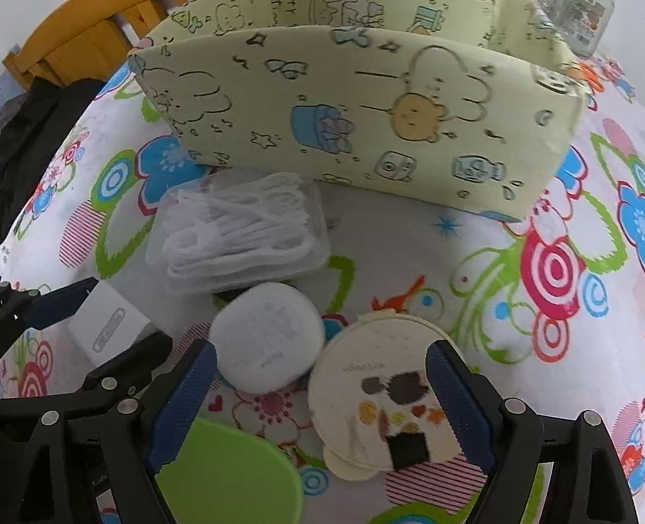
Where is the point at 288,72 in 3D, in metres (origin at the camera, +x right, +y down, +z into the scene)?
(-0.012, -0.069, 0.094)

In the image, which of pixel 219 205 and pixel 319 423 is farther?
pixel 219 205

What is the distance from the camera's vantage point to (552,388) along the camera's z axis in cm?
11.8

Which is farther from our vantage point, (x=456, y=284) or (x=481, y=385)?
(x=456, y=284)

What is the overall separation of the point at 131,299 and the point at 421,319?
0.550 ft

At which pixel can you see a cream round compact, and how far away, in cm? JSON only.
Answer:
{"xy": [383, 391], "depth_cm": 12.3}

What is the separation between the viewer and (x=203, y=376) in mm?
99

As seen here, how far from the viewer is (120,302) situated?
0.13 m

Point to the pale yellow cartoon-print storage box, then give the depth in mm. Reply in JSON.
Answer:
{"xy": [362, 108], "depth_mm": 103}

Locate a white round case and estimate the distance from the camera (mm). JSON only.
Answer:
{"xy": [269, 336], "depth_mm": 126}

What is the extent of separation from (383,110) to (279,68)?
0.137ft

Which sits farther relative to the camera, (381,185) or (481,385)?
(381,185)

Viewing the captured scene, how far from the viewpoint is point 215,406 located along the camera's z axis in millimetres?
136

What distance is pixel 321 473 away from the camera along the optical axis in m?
0.12

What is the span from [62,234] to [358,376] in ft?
0.85

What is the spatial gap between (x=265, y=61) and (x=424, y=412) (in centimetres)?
15.7

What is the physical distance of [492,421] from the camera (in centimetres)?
6.3

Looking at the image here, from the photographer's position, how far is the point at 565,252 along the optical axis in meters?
0.14

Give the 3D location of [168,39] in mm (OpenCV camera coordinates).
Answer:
(-80, -115, 109)

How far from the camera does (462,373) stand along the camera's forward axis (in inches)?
3.37
